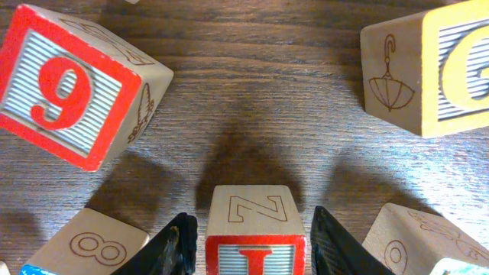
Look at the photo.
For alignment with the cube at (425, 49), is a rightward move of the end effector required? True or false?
true

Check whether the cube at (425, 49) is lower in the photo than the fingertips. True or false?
False.

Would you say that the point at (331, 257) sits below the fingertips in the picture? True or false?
True.

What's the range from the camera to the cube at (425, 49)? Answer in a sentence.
The range from the camera to the cube at (425, 49) is 57 mm.

